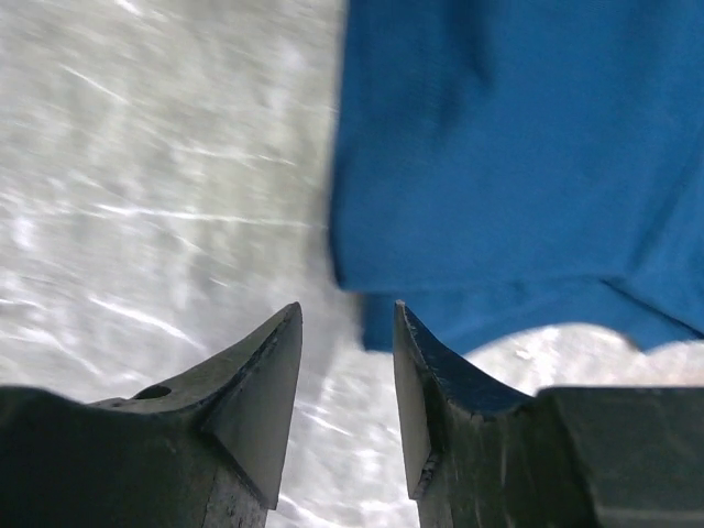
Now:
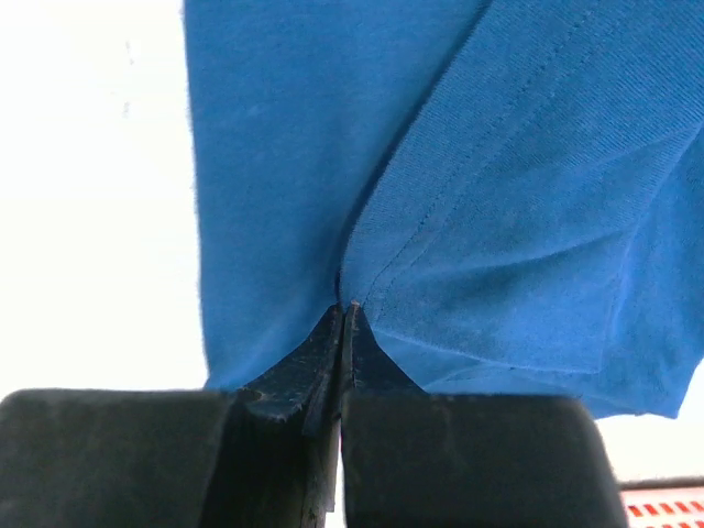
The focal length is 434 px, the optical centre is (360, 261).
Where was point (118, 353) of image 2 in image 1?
[287, 241]
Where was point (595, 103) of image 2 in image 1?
out of view
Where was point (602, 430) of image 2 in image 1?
[651, 372]
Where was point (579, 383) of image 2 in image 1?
[658, 303]
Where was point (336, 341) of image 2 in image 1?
on the gripper
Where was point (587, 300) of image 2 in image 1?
[681, 212]
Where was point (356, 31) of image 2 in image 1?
out of view
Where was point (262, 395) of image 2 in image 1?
on the gripper
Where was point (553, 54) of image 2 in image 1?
out of view
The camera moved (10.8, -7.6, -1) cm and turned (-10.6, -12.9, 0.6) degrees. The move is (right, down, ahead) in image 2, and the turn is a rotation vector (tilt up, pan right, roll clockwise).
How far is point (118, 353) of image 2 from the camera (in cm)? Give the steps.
Match in image 1: (287, 241)
Lens distortion: small
Corrected for the turn = (287, 241) rotated by (10.6, 12.9, -0.6) degrees = (384, 160)
Shift in x = 384 - 118 = 266 px
Pixels from centre = 384 - 360 = 24 px
Depth = (focal length * move right - pixels from centre * move ahead) / shift = (434 * 10.8 - 24 * (-1)) / 266 = (4687.2 - (-24)) / 266 = 4711.2 / 266 = 17.7 cm
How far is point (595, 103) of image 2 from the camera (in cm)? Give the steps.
Match in image 1: out of view, so can't triangulate
Estimated depth ~ 12.4 cm
